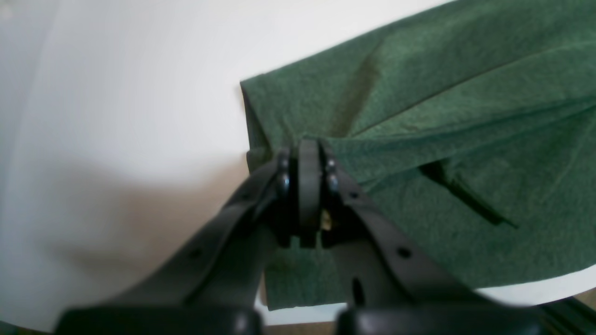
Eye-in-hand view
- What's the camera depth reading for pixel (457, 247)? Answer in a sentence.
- The distance from the camera to pixel (457, 247) is 0.177 m.
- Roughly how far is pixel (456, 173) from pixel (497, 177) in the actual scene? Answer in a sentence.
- The distance separating pixel (456, 173) and pixel (497, 177) is roughly 0.030 m.
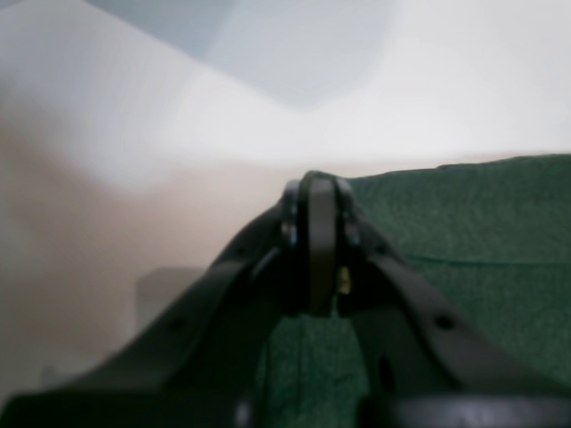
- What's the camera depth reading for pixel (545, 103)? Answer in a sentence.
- The distance from the camera to pixel (545, 103) is 0.155 m.
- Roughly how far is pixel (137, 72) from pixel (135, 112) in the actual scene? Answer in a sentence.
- The distance separating pixel (137, 72) and pixel (135, 112) is roughly 0.023 m.
